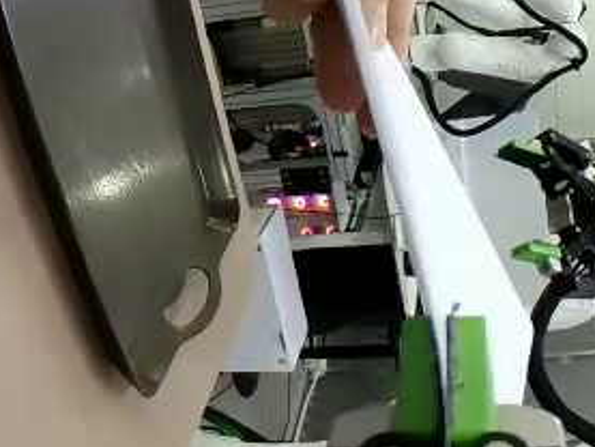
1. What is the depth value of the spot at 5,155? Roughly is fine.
About 49 centimeters from the camera.
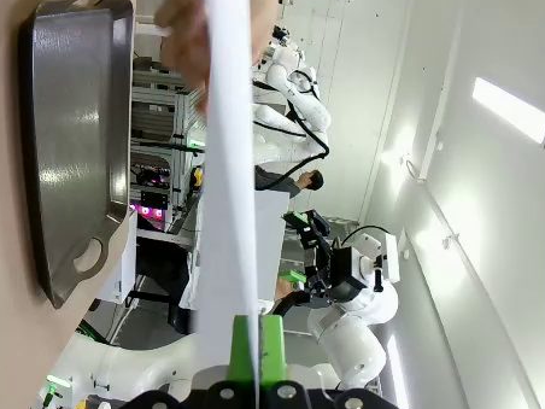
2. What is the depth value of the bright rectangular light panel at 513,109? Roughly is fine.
About 251 centimeters from the camera.
